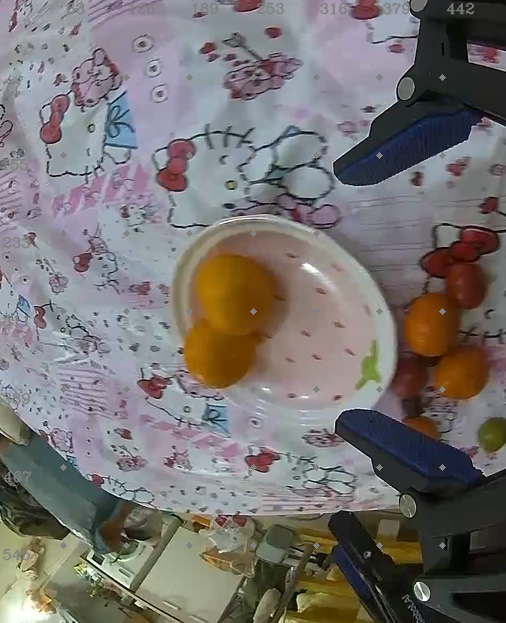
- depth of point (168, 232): 27.3 cm
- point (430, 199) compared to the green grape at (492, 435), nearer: point (430, 199)
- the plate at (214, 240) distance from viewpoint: 25.1 cm
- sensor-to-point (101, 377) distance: 45.9 cm
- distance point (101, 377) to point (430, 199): 46.8 cm
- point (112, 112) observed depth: 22.6 cm
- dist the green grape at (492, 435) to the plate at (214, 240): 28.7 cm
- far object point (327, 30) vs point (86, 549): point (86, 549)
